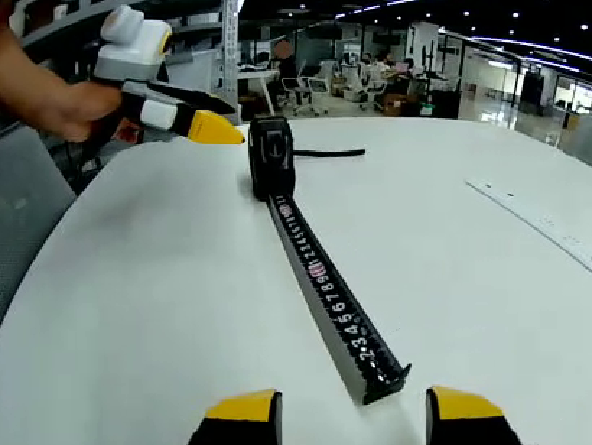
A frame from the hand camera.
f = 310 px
the surface at x=259, y=104 or the blade located at x=325, y=288 nearer to camera
Use a full sentence.
Answer:
Looking at the surface at x=259, y=104 and the blade located at x=325, y=288, the camera sits closer to the blade located at x=325, y=288.
Which is nearest the camera out of the case located at x=269, y=156 and the surface at x=130, y=159? Use a full sentence.
Answer:
The case located at x=269, y=156 and the surface at x=130, y=159 differ in depth, and the closer of them is the case located at x=269, y=156.
The surface at x=405, y=364 is how far from the camera? [inches] Use a full sentence.
Answer:
The photo places the surface at x=405, y=364 at a depth of 6 in.
